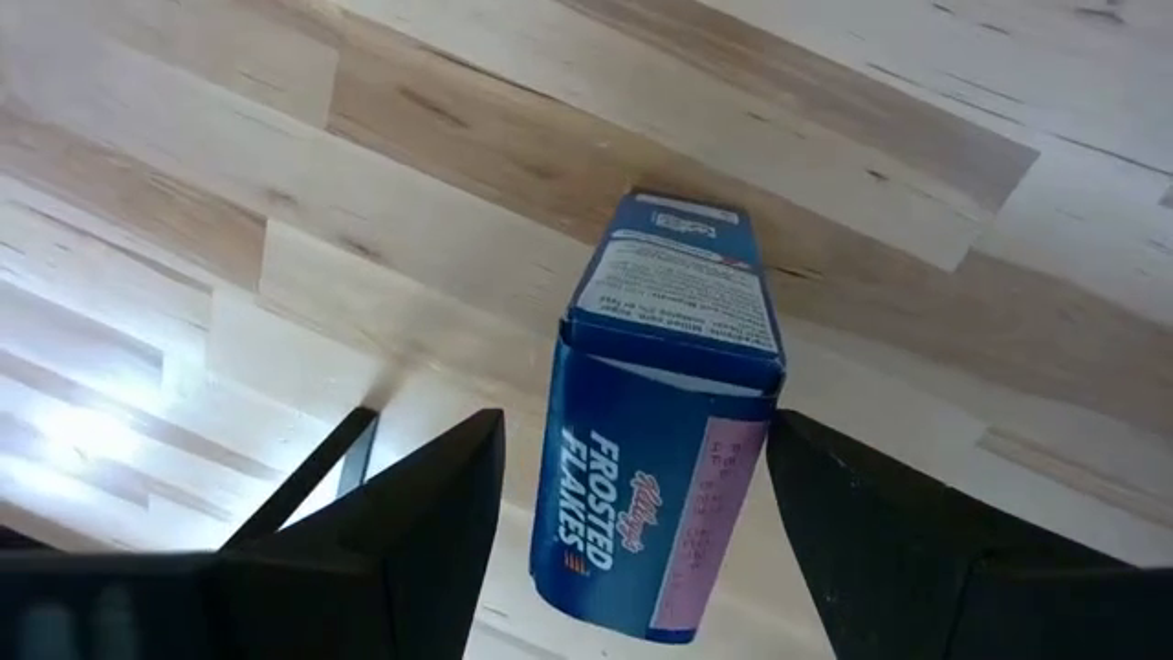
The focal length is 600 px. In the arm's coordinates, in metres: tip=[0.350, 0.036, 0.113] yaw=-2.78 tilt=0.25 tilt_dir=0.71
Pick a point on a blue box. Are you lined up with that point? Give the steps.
Blue box: at (669, 360)
Spot straight below the gripper: (645, 438)
Offset right in the picture ≈ 0.004 m
Offset up in the picture ≈ 0.017 m
Picture right, in the arm's axes = (cos(yaw), sin(yaw)) = (cos(-2.78), sin(-2.78)) = (-0.935, -0.354)
Picture up, in the arm's axes = (-sin(yaw), cos(yaw)) = (0.354, -0.935)
Move = offset right · picture right + offset up · picture up = 0.004 · (-0.935, -0.354) + 0.017 · (0.354, -0.935) = (0.002, -0.017) m
Goal = tip + move = (0.350, 0.036) + (0.002, -0.017) = (0.352, 0.019) m
Distance to move = √(0.002² + (-0.017)²) = 0.017 m
Lined up (within 0.02 m)? 0.017 < 0.02, so yes
